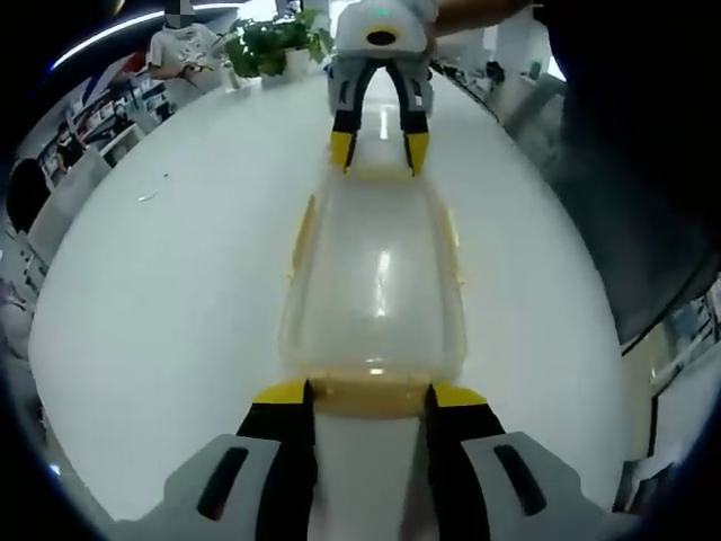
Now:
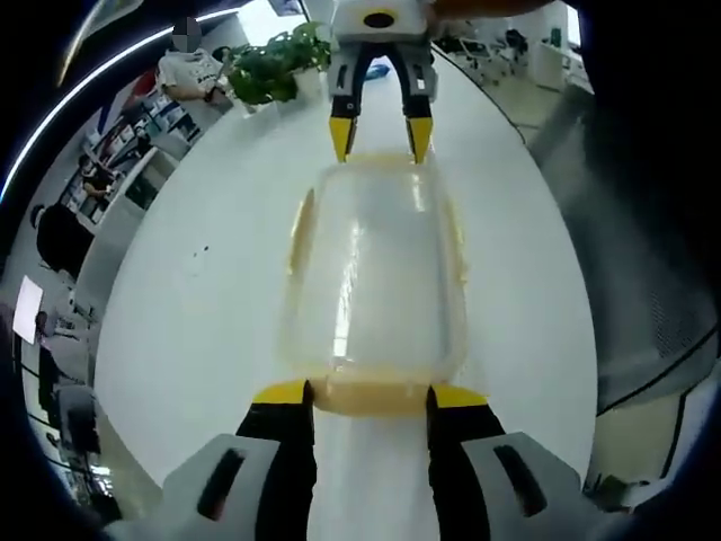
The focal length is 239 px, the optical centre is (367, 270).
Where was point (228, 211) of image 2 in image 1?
[197, 148]
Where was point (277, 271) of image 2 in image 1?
[240, 180]
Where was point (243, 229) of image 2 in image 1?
[211, 157]
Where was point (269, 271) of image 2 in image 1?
[231, 181]
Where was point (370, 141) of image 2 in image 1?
hidden
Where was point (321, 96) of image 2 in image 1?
[306, 77]
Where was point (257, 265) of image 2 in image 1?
[218, 179]
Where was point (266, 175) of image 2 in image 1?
[243, 122]
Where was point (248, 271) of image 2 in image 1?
[207, 184]
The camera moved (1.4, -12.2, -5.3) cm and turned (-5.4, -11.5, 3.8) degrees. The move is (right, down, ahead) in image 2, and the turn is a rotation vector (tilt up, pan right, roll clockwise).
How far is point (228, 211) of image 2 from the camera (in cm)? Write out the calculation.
Same point in image 1: (197, 148)
Lens distortion: too large to triangulate
Estimated depth: about 41.0 cm
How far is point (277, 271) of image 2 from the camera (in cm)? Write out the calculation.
Same point in image 1: (240, 180)
Lens distortion: too large to triangulate
Estimated depth: about 30.8 cm
